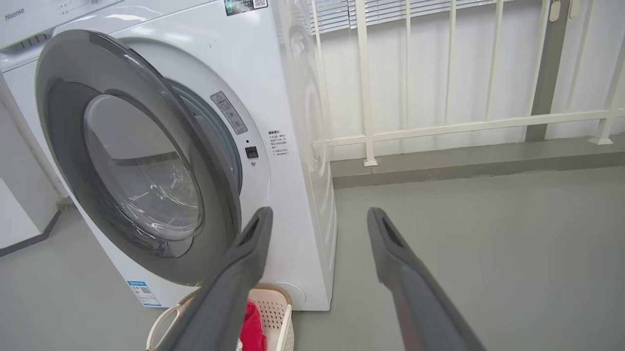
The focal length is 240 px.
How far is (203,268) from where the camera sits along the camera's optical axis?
18.83 inches

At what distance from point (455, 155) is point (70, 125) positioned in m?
1.484

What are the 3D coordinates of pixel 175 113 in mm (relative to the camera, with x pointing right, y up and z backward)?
(-175, 80, -312)

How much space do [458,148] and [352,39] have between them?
0.823m

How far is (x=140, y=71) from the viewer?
30.1 cm

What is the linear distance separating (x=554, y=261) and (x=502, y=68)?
92.2cm

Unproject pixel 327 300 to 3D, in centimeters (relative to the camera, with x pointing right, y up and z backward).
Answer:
(4.6, -30.8, -57.6)

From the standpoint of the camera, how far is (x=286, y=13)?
418 millimetres

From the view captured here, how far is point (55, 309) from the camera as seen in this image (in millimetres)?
784

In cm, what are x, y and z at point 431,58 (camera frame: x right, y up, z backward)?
(58.7, 55.3, -112.2)

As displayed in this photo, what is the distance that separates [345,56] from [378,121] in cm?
36.8

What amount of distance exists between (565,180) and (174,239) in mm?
1474

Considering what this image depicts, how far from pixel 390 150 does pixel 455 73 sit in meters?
0.489

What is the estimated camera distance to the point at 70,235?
4.134 ft

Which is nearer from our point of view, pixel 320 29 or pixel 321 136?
pixel 321 136

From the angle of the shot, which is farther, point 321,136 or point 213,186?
point 321,136

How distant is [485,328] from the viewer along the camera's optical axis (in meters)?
0.506

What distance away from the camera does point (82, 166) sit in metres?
0.497

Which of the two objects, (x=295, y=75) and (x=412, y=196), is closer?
(x=295, y=75)

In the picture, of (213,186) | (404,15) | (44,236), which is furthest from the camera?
(44,236)

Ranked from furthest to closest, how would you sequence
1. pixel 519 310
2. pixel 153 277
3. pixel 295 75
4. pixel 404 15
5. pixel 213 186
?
pixel 404 15, pixel 153 277, pixel 519 310, pixel 295 75, pixel 213 186

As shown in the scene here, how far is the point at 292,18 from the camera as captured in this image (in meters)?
0.470

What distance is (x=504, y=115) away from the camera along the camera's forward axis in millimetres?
1185
